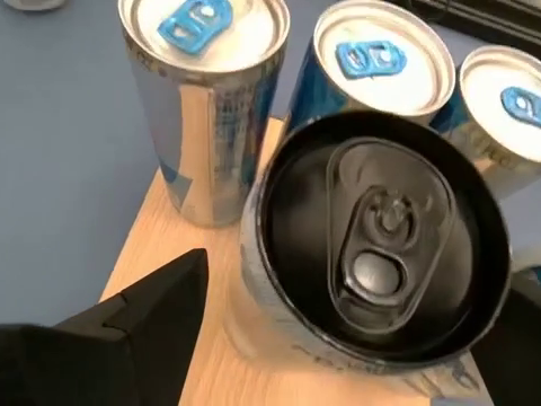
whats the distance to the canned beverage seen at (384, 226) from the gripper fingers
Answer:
About 33 millimeters
